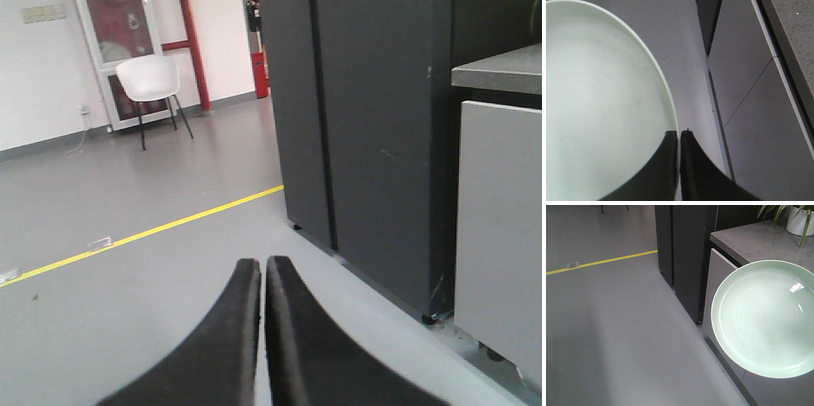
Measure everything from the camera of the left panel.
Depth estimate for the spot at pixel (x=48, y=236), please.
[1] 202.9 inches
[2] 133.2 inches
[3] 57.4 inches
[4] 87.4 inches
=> [4]
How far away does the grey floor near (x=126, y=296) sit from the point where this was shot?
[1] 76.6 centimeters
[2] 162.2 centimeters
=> [2]
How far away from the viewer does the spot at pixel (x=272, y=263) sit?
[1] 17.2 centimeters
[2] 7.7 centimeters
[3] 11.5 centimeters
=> [3]
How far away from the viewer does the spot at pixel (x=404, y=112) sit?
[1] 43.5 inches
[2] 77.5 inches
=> [1]
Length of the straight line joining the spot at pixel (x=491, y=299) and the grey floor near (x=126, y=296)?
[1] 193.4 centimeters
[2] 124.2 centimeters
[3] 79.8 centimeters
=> [2]
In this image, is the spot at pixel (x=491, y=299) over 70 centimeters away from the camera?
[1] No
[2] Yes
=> [2]
